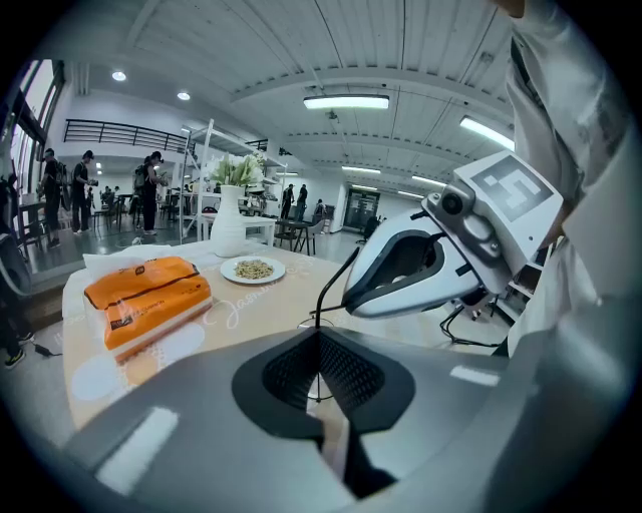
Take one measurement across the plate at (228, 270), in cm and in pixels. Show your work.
True size ≈ 15.2 cm
Edges: (220, 270), (285, 270)
Size in pixels = 285 - 220 = 65 px
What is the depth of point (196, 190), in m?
1.66
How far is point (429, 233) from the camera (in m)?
0.11
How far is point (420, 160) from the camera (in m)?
3.31
